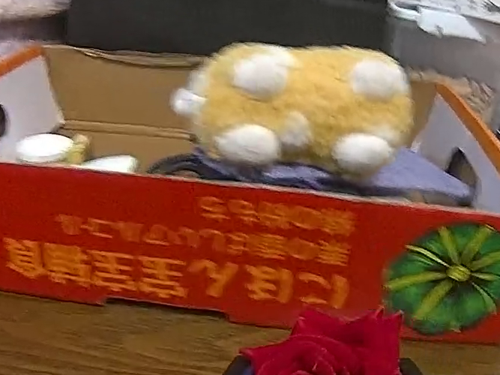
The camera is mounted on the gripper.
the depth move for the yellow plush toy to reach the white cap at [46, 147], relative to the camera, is farther
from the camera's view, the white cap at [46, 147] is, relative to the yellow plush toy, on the left.
